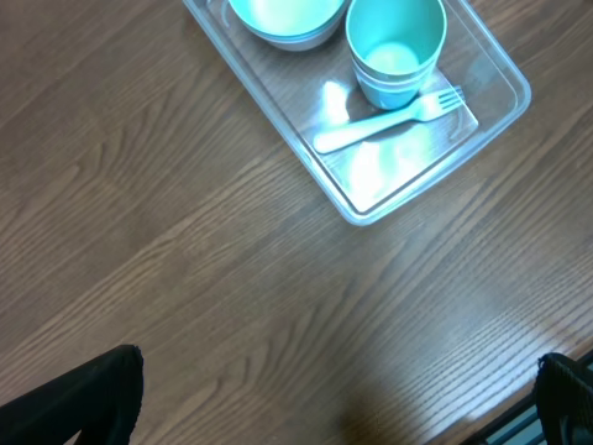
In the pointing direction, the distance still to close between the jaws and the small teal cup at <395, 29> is 32.7 centimetres.
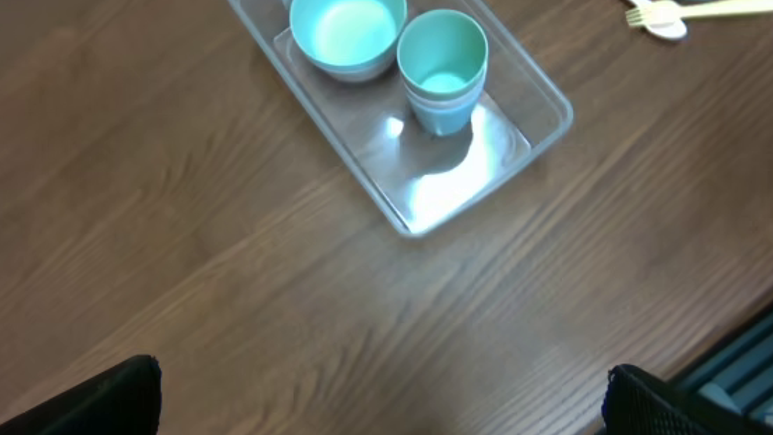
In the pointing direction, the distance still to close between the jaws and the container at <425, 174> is 38.9 centimetres.
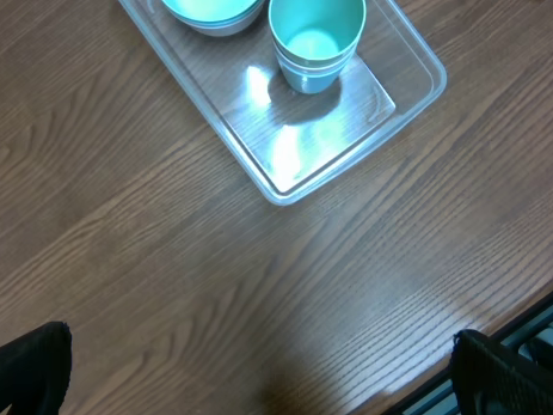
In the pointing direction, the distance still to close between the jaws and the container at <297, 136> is 34.3 centimetres.
